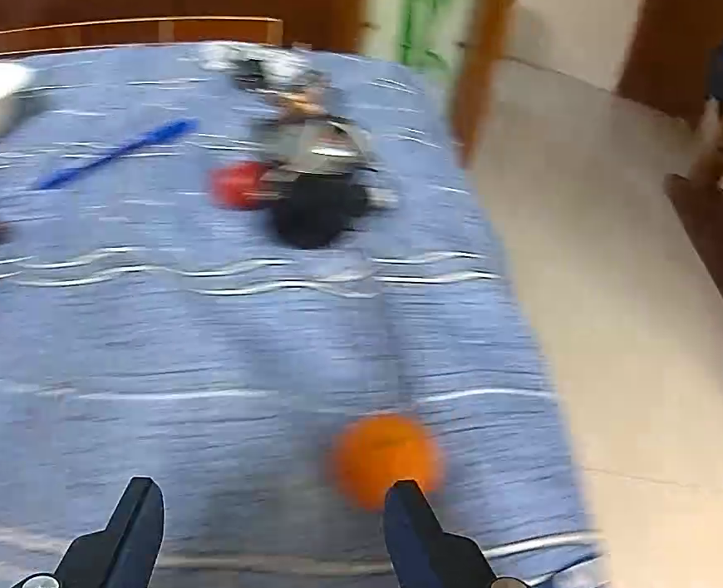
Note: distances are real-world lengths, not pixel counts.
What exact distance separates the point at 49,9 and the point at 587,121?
311.7 centimetres

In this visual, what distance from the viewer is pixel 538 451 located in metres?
0.202

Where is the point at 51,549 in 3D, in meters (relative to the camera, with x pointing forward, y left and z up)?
(0.144, 0.111, -0.093)

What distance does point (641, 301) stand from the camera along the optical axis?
169.8 centimetres

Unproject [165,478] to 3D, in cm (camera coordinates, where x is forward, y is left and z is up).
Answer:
(17.6, 7.4, -7.0)

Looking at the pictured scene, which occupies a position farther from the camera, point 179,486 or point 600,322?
point 600,322

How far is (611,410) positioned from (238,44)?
4.215 ft

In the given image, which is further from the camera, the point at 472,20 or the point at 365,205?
the point at 472,20

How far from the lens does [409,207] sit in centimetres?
31.7

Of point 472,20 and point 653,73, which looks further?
point 653,73

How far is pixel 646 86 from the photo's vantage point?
371.7cm

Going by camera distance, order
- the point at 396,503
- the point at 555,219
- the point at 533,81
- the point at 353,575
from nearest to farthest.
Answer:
the point at 396,503 < the point at 353,575 < the point at 555,219 < the point at 533,81

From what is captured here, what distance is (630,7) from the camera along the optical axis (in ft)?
10.701

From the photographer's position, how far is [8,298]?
22.9cm

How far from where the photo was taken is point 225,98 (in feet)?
1.434

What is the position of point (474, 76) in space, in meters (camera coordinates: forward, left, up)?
(0.894, -0.227, 0.413)

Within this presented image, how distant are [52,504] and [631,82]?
4.773 meters

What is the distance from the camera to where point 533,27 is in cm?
346.2

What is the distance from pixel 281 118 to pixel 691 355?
173.4 cm

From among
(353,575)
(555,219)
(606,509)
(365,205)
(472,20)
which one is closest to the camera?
(353,575)

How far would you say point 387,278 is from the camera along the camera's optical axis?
0.887 ft

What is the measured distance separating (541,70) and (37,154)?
4154 mm

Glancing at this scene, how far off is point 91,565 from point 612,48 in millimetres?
4614
